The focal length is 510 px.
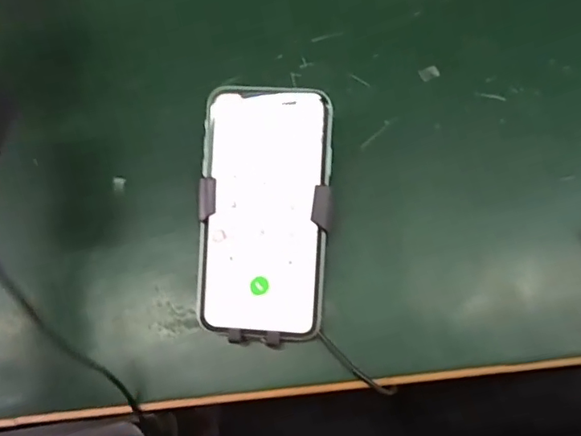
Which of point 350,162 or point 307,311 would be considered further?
point 350,162

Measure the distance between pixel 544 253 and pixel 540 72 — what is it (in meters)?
0.123

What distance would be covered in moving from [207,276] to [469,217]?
18.0 centimetres

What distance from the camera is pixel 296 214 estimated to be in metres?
0.310

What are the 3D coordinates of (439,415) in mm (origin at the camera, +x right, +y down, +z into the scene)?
(142, 189, 496)

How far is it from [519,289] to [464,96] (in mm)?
137

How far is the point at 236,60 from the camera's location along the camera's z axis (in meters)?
0.372

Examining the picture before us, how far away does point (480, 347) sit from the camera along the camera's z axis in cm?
34.2

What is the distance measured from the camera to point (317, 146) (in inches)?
12.13

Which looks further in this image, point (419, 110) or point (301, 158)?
point (419, 110)

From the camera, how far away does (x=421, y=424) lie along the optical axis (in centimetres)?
50.1

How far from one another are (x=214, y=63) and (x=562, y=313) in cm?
29.1

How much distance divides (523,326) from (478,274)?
42 mm

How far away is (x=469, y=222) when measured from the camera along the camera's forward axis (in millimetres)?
352

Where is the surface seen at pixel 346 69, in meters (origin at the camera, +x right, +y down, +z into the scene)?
(0.040, -0.107, 0.370)

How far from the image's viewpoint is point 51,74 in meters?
0.380

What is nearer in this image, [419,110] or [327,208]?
[327,208]

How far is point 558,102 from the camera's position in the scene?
35.4cm

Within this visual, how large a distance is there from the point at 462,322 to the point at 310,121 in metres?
0.168

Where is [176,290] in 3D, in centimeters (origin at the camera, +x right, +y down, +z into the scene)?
(-7.6, 4.9, 33.8)

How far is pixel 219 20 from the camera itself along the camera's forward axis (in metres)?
0.379
